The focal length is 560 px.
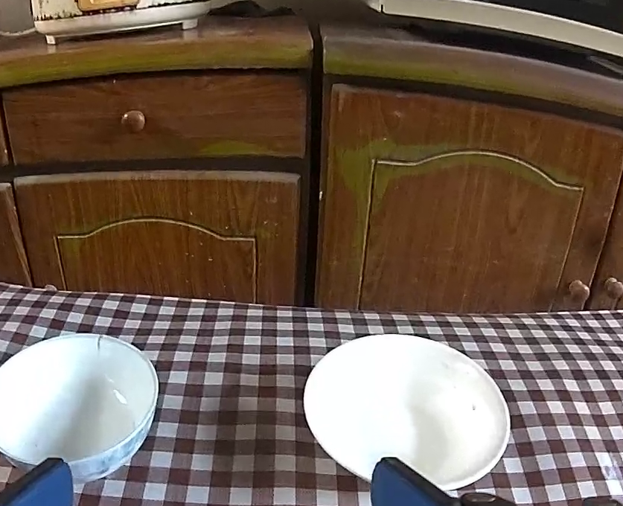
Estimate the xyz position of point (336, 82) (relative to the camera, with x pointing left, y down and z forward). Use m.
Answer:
(-0.032, -0.187, 0.591)

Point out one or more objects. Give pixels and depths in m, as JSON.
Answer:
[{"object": "table stand wooden cabinets", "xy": [473, 205], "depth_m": 0.646}, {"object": "white bowl", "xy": [71, 402], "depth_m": 0.391}, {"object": "checked table", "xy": [242, 502], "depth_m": 0.357}, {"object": "white shallow plate", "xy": [407, 409], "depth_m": 0.431}]

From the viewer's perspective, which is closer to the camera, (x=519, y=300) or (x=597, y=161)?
(x=597, y=161)

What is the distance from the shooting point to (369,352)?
0.436 m

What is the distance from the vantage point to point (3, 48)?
728 millimetres

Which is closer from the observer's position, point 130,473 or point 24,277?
point 130,473

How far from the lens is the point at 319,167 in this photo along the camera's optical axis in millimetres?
669

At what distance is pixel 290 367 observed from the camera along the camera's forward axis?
0.484 metres

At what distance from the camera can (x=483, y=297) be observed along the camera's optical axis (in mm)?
701

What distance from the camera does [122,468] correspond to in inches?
14.65

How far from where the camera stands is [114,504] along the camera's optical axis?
34.3 centimetres

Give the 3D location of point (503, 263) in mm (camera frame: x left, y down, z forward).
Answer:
(-245, 8, 678)

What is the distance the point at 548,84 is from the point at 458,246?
23.0 cm

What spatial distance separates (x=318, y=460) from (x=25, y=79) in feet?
1.752

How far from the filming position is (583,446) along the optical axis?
420mm

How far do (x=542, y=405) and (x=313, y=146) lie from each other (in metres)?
0.385

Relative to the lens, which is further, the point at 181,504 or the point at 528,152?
the point at 528,152

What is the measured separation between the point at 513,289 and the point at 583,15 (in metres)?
0.373
